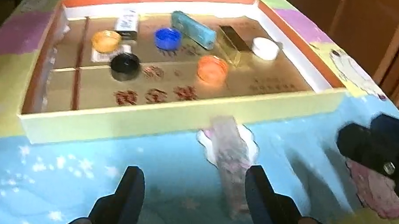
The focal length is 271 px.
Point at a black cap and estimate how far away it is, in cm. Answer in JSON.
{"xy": [125, 66], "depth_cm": 24.9}
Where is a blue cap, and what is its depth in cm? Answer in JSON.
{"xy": [167, 39], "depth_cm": 29.3}
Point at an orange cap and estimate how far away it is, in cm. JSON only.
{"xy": [212, 68], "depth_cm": 27.4}
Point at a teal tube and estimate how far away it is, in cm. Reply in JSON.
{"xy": [194, 29], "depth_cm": 30.9}
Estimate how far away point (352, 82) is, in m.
0.32
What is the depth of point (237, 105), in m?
0.21
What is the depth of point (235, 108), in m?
0.21
